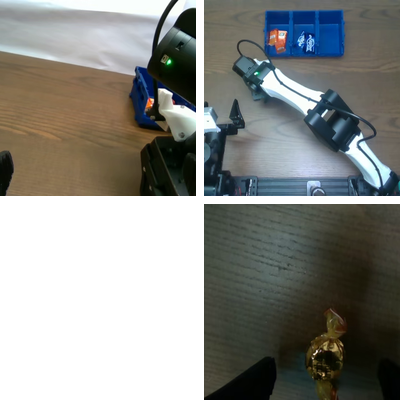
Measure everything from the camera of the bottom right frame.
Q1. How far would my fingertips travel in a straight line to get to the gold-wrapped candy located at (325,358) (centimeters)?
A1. 1.6

